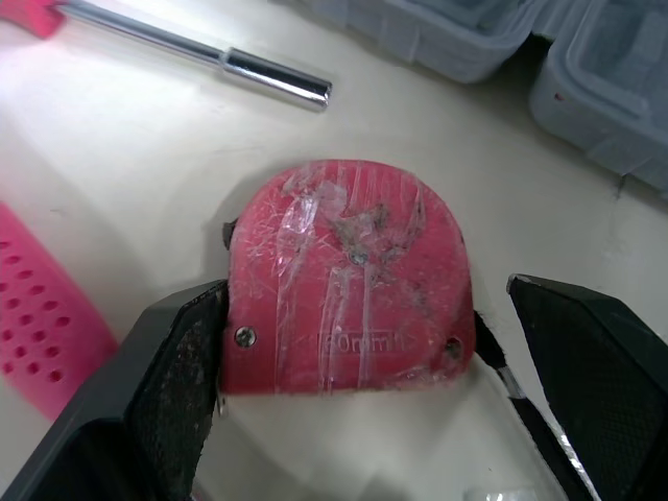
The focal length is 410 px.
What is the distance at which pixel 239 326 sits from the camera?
86 mm

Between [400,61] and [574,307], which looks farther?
[400,61]

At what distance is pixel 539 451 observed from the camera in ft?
0.329

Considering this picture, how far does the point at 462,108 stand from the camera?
0.130 m

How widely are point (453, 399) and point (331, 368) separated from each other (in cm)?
4.0

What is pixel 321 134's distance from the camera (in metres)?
0.122

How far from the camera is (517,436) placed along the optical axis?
0.333 feet

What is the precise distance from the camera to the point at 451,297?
3.55 inches

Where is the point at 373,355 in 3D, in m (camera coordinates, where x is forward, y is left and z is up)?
(0.083, -0.007, -0.021)

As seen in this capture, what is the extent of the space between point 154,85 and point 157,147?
0.070 feet

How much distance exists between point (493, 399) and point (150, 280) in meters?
0.091

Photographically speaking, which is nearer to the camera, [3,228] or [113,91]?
[3,228]

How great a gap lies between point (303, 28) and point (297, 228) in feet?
0.259

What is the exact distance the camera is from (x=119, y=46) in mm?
124

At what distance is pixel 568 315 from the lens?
3.12 inches

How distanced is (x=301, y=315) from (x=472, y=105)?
0.091m

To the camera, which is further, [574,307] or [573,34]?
[573,34]

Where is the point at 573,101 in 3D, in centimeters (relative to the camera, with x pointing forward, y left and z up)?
(11.6, -6.7, 4.3)

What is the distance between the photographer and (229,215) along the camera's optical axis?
11.1cm

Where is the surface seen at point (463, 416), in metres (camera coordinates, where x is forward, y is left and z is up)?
(0.102, -0.031, -0.041)

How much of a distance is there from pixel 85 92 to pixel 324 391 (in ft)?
0.354
